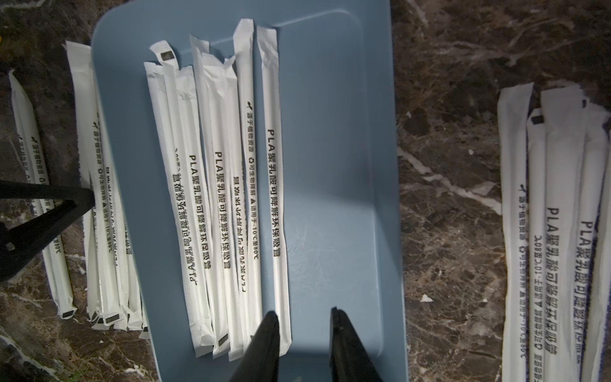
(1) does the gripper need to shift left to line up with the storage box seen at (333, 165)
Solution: no
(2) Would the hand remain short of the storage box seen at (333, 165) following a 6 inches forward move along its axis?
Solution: no
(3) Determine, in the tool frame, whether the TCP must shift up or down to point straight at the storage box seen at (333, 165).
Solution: up
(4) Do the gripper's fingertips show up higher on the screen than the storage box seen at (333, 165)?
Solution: no
